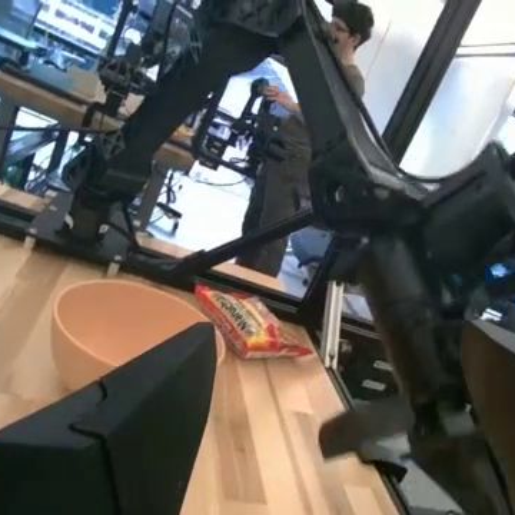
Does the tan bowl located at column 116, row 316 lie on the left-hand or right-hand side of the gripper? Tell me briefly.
The tan bowl located at column 116, row 316 is positioned to the gripper's left.

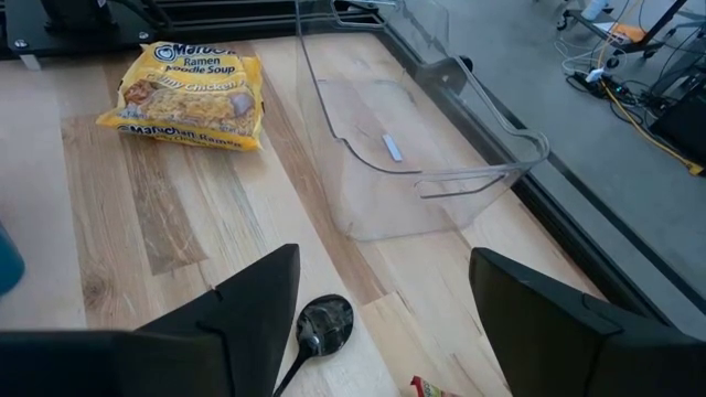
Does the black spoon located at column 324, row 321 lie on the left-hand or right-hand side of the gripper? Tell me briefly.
The black spoon located at column 324, row 321 is positioned to the gripper's left.

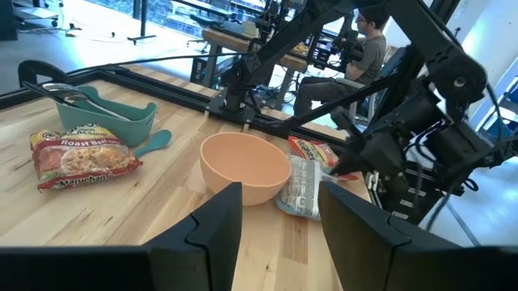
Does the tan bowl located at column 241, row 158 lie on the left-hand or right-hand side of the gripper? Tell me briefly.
The tan bowl located at column 241, row 158 is positioned to the gripper's left.

